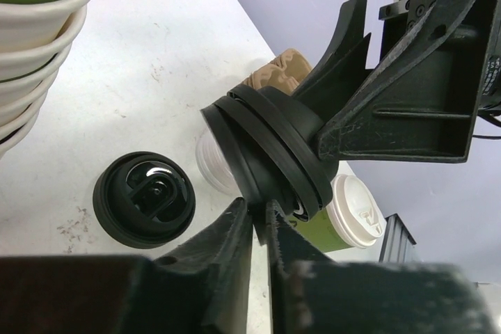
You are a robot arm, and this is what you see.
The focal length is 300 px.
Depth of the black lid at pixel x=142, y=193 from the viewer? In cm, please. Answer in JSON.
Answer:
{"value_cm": 26}
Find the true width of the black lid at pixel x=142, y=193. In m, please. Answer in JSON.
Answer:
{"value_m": 0.08}
